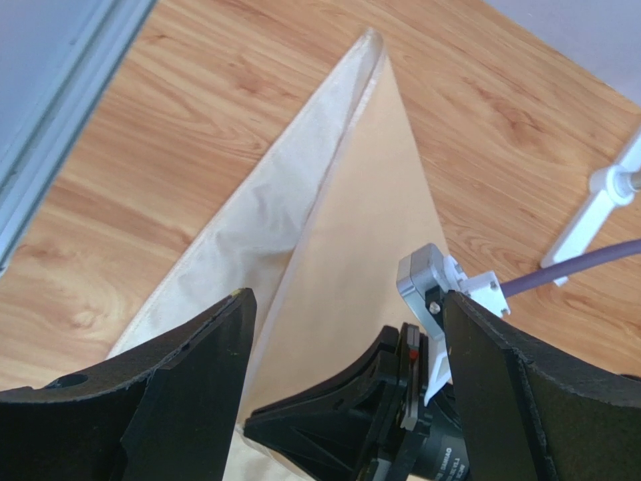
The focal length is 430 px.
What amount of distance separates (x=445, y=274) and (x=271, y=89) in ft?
1.00

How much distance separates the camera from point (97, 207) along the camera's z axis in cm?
38.1

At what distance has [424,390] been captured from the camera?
0.745ft

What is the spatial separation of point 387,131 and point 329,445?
0.34 meters

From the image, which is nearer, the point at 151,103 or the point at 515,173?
the point at 151,103

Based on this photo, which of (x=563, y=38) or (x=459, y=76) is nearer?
(x=459, y=76)

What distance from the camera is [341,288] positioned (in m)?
0.43

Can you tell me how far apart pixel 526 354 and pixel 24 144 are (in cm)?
47.0

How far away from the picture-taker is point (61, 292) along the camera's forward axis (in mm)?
361

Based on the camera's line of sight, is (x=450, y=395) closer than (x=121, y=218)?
Yes

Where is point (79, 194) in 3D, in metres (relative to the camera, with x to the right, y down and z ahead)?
(-0.202, -0.038, 0.379)

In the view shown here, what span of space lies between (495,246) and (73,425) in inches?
19.90

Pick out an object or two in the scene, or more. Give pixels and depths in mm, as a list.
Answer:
- metal frame rail [9,190]: 402 mm

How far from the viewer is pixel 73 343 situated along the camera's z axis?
1.172 feet

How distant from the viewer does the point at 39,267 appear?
36.0 cm

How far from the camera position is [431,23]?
0.53 metres

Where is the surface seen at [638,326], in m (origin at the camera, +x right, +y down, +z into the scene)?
(0.428, 0.115, 0.548)

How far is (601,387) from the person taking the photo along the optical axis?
0.07 metres
